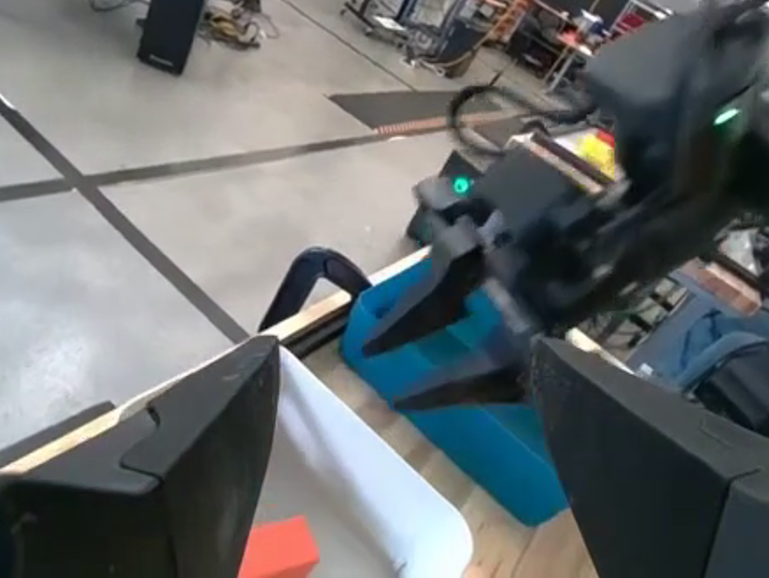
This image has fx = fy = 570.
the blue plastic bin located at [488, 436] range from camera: 47.1 cm
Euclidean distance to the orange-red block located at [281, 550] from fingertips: 27.7 cm
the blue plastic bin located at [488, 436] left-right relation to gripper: right
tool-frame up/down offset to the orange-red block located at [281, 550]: down by 21.7 cm
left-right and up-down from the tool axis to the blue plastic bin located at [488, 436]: right by 9.1 cm, down by 23.8 cm
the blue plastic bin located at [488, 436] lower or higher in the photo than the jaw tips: lower
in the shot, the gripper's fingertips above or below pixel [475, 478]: above
